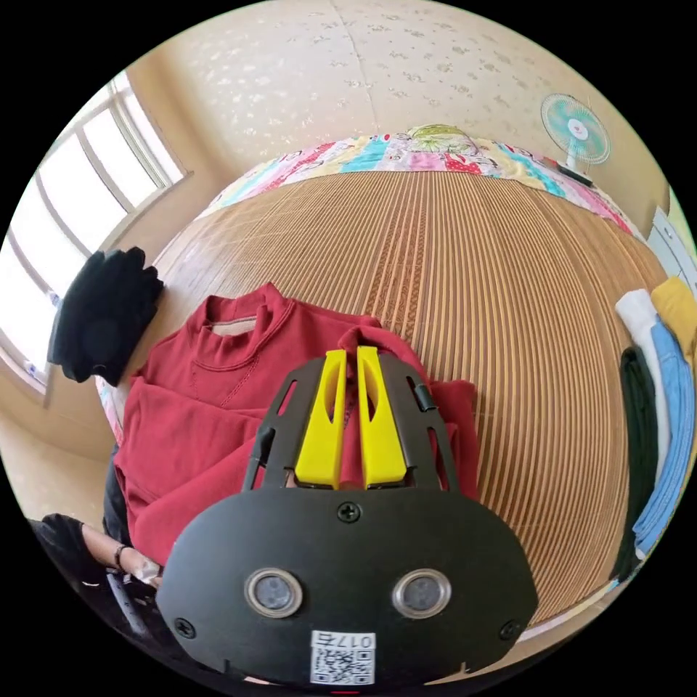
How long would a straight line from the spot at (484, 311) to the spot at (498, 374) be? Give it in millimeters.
approximately 75 mm

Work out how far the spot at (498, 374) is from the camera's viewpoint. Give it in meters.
approximately 0.165 m

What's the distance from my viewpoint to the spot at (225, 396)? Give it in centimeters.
approximately 21.7 cm

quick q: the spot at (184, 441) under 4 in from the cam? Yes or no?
no

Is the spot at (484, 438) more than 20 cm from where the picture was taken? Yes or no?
no

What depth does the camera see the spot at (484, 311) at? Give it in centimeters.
approximately 19.6 cm

